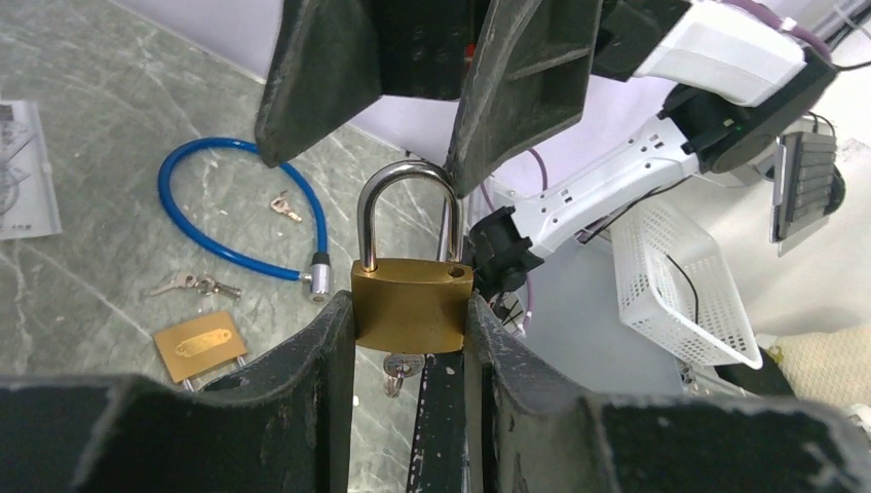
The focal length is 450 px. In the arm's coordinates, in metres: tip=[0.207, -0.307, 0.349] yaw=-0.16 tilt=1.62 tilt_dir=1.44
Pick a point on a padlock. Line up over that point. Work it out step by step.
Padlock: pixel (409, 292)
Spot straight below the gripper: (416, 301)
Offset right in the image: about -0.009 m
Offset up in the image: about -0.009 m (measured parallel to the ground, though from here the point appears above the landing spot)
Image right, in the arm's axes = (cos(yaw), sin(yaw)) = (cos(-0.16), sin(-0.16)) = (0.987, -0.159)
Image up, in the arm's axes = (-sin(yaw), cos(yaw)) = (0.159, 0.987)
Move = offset right * image right + offset up * image up = -0.009 * (0.987, -0.159) + (-0.009) * (0.159, 0.987) = (-0.010, -0.007) m
Target = tip + move = (0.207, -0.307) + (-0.010, -0.007) = (0.197, -0.314) m
Length of the move = sqrt((-0.010)^2 + (-0.007)^2) = 0.012 m
Lined up before moving (within 0.02 m)? 0.012 < 0.02, so yes
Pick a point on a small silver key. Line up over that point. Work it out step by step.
Small silver key: pixel (210, 287)
Spot straight below the gripper: (416, 301)
Offset right in the image: about -0.093 m
Offset up in the image: about 0.188 m
Image right, in the arm's axes = (cos(yaw), sin(yaw)) = (cos(-0.16), sin(-0.16)) = (0.987, -0.159)
Image up, in the arm's axes = (-sin(yaw), cos(yaw)) = (0.159, 0.987)
Move = offset right * image right + offset up * image up = -0.093 * (0.987, -0.159) + 0.188 * (0.159, 0.987) = (-0.062, 0.200) m
Target = tip + move = (0.207, -0.307) + (-0.062, 0.200) = (0.145, -0.107) m
Length of the move = sqrt((-0.062)^2 + 0.200^2) = 0.209 m
Lined up before moving (within 0.02 m)? 0.209 >= 0.02, so no
